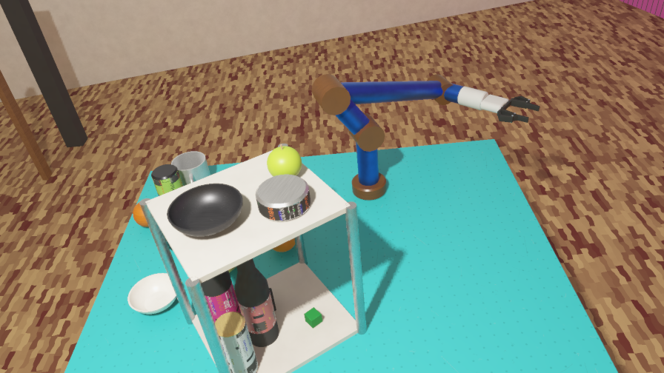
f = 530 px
### Ranking pixel (264, 295) and the bowl at (152, 294) by distance from the camera, which comes out farther?
the bowl at (152, 294)

### Distance of pixel (421, 83) from the lens?
roughly 1449 millimetres

### is pixel (596, 226) nearer to camera compared to the bottle at (256, 304)
True or false?
false

